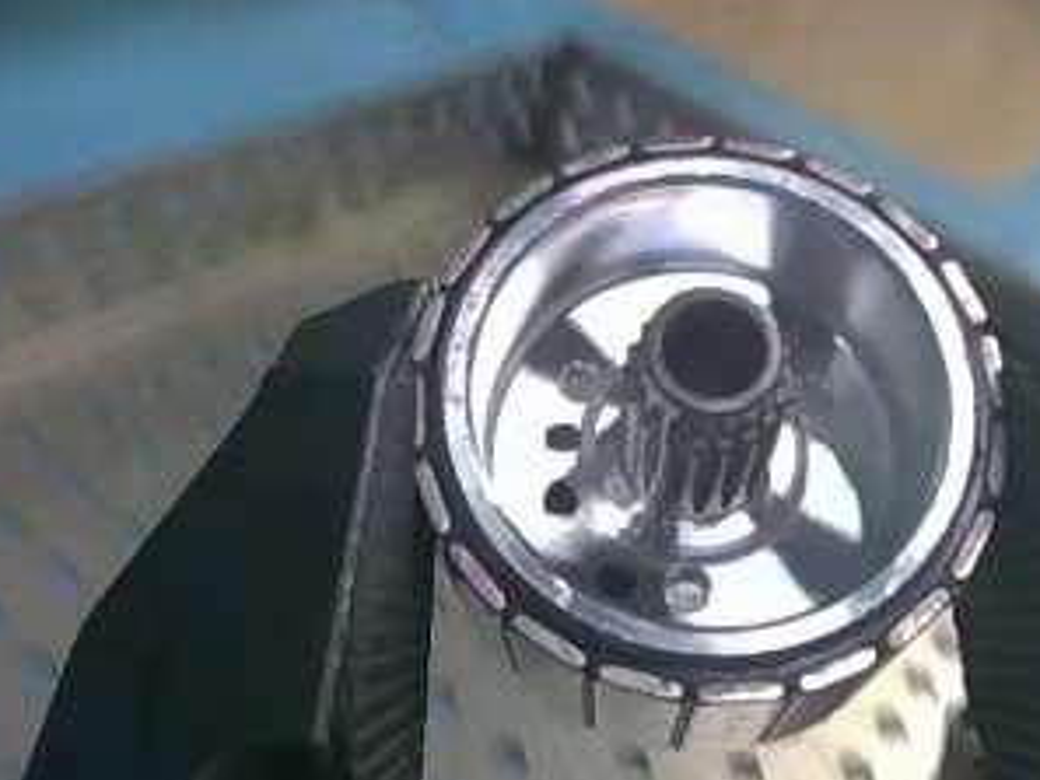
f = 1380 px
estimated depth of the metal roller at [709, 369] (cm): 8.7
the metal roller at [709, 369] span across (cm): 3.6
